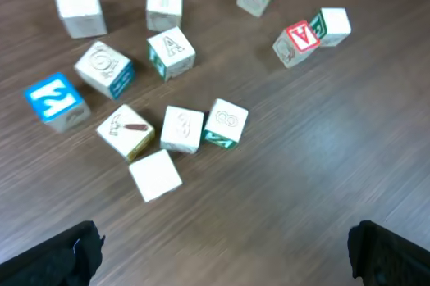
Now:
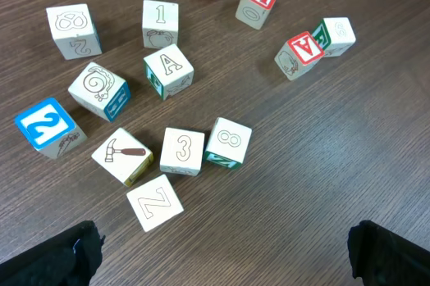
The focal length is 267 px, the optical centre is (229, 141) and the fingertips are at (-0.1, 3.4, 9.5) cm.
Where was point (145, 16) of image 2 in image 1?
out of view
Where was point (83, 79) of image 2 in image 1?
[89, 57]
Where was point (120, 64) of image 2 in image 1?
[124, 44]
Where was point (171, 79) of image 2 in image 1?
[173, 61]
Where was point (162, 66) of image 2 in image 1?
[165, 48]
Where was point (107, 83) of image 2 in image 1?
[112, 62]
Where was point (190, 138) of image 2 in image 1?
[190, 116]
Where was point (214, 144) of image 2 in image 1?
[212, 123]
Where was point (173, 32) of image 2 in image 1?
[176, 15]
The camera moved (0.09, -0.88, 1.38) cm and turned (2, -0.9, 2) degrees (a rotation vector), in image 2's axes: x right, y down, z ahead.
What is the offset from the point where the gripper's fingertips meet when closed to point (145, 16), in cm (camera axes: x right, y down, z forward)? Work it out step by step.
Match in image 1: out of view, so can't triangulate
Estimated depth ≈ 22.8 cm
Right of the camera = (x - centre x) * depth / focal length = (145 - 229) * 22.8 / 267 = -7.2 cm
Down from the camera = (y - centre y) * depth / focal length = (16 - 141) * 22.8 / 267 = -10.7 cm
Offset = (right, down, depth) - fingertips = (-7.2, -10.7, 22.8) - (-0.1, 3.4, 9.5) = (-7.1, -14.1, 13.3) cm
Is that point where the fingertips would close? no
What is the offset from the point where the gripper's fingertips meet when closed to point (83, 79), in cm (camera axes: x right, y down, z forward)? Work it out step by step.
Match in image 1: (89, 57)
Lens distortion: small
Without the rotation = (89, 57) rotated by (-2, 0.9, -2) degrees = (93, 73)
Disparity in x = 93 - 83 = 10 px
Pixels from centre = 93 - 229 = -136 px
Depth = (focal length * move right - pixels from centre * move ahead) / disparity = (267 * 0.09 - (-136) * 1.38) / 10 = (24.03 - (-187.68)) / 10 = 211.71 / 10 = 21.2 cm
Right of the camera = (x - centre x) * depth / focal length = (83 - 229) * 21.2 / 267 = -11.6 cm
Down from the camera = (y - centre y) * depth / focal length = (79 - 141) * 21.2 / 267 = -4.9 cm
Offset = (right, down, depth) - fingertips = (-11.6, -4.9, 21.2) - (-0.1, 3.4, 9.5) = (-11.5, -8.3, 11.7) cm
Is that point where the fingertips would close? no
